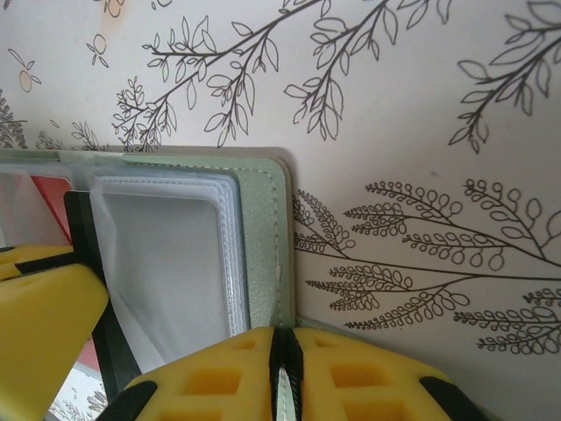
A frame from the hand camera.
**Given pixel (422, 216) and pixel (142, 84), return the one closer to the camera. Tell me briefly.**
Going with pixel (422, 216).

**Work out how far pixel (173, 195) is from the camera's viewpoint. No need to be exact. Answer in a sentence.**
Its depth is about 94 millimeters.

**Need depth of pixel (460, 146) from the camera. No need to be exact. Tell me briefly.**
Estimated at 60 millimeters.

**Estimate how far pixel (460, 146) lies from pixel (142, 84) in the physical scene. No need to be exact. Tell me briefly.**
Close to 85 millimeters.

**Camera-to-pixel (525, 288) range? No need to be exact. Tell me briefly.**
61 millimeters or so.

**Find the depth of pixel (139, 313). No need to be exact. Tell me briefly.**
116 millimeters, roughly.

